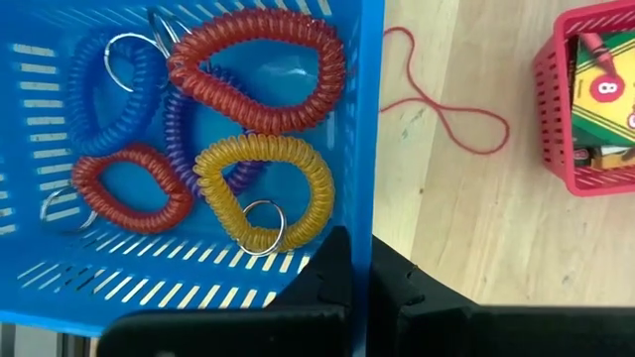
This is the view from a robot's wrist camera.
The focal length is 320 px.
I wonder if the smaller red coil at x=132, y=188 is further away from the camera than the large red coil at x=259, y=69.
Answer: Yes.
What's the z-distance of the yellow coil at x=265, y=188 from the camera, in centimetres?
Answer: ~20.3 cm.
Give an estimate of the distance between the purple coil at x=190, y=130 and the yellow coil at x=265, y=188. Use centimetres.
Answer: ~6.0 cm.
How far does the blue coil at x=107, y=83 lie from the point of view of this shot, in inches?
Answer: ~8.1 in.
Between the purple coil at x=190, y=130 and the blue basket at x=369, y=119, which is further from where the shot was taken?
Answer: The purple coil.
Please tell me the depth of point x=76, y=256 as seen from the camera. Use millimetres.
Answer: ~195 mm.
